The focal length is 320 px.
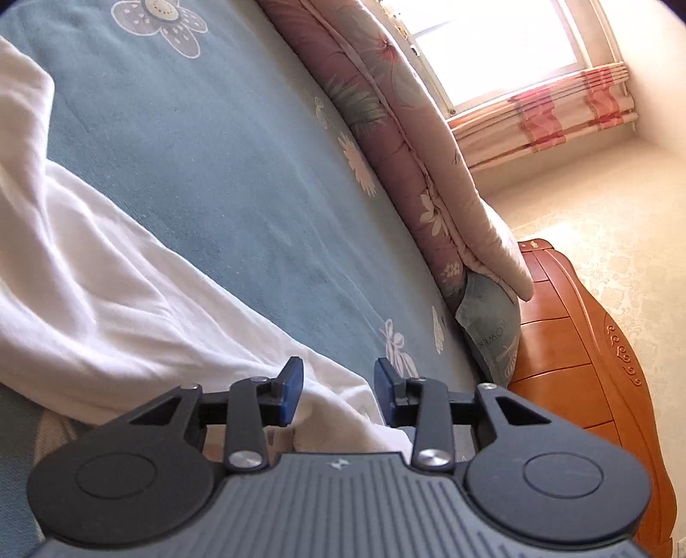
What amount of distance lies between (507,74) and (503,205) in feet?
3.36

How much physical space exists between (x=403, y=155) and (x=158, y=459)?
786mm

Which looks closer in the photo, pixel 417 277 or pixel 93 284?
pixel 93 284

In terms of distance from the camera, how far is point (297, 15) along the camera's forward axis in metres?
0.52

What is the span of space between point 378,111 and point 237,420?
748 mm

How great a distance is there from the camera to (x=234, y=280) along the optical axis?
0.21 metres

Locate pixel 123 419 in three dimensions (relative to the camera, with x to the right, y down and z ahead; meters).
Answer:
(-0.058, 0.035, 0.066)

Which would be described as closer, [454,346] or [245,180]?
[245,180]

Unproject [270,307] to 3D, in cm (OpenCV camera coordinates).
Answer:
(-5.2, 1.4, 23.6)

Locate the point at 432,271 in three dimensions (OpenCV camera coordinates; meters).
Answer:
(0.262, -0.050, 0.878)

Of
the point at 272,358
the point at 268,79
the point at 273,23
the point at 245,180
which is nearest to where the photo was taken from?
the point at 272,358

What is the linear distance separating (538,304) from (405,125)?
38.72 inches

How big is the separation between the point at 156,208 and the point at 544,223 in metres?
2.10

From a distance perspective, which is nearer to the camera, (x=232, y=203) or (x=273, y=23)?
(x=232, y=203)

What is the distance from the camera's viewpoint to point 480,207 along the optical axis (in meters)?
0.81

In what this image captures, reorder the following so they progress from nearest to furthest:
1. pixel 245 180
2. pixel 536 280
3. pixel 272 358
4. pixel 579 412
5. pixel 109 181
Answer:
1. pixel 109 181
2. pixel 272 358
3. pixel 245 180
4. pixel 579 412
5. pixel 536 280

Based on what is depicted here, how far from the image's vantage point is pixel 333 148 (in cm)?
50.3

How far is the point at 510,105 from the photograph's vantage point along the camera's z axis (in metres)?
1.68

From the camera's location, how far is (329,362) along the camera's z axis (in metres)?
0.26

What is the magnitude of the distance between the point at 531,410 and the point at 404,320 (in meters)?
0.43

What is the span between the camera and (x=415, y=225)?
2.654 ft

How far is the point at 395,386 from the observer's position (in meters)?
0.11

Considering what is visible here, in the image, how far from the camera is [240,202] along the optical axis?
0.787ft
